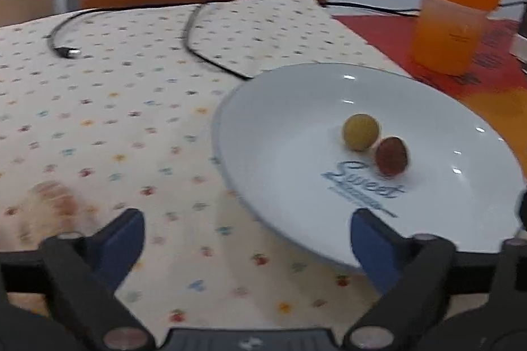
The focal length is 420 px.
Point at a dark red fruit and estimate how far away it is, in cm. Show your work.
Location: (392, 156)
Endpoints: (391, 136), (391, 177)
Size in the image = 177 - 136 = 41 px
Real size: about 2.8 cm
Distance = focal length * real size / size in the image = 420 * 2.8 / 41 = 28.7 cm
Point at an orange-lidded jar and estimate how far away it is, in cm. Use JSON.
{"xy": [453, 18], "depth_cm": 41.1}
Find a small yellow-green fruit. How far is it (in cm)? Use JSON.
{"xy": [360, 132], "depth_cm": 28.9}
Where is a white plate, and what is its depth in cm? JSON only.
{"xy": [288, 101], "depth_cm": 31.0}
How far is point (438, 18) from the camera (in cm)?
42.3
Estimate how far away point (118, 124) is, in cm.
30.4
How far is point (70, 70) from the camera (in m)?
0.366
